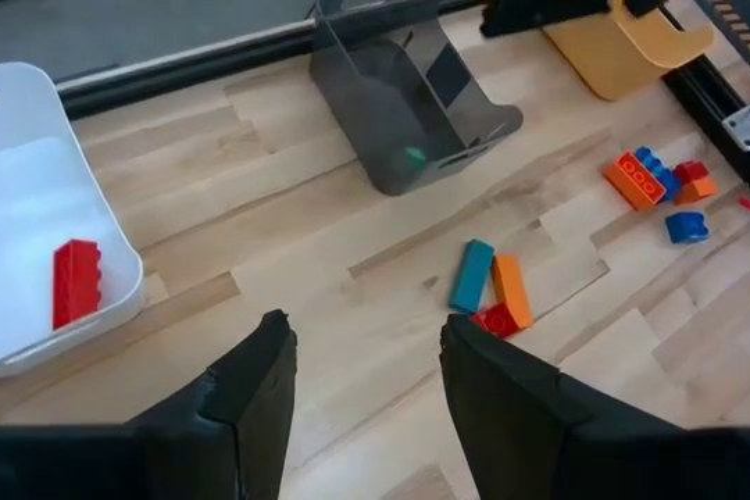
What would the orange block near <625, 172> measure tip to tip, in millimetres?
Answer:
roughly 63 millimetres
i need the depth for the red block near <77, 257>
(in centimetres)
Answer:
roughly 32.4 centimetres
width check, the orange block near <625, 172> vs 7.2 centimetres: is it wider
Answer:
no
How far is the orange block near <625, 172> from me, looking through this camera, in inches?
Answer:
roughly 20.0 inches
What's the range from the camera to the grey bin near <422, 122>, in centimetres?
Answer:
roughly 48.9 centimetres
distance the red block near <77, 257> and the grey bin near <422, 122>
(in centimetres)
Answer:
roughly 36.0 centimetres
